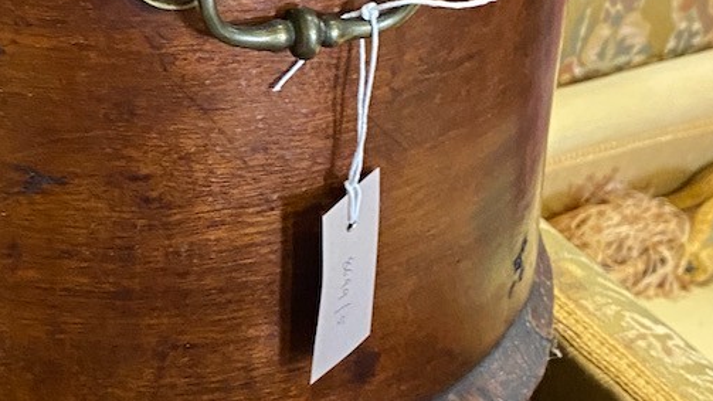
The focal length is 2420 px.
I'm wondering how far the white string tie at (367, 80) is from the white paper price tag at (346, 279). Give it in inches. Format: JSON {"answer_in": 2.8}
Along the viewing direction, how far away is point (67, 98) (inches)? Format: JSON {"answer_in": 30.7}
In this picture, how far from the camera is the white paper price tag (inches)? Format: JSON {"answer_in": 32.3}
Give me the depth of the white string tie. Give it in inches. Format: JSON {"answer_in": 31.2}
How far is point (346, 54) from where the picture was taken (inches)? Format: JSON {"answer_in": 31.2}
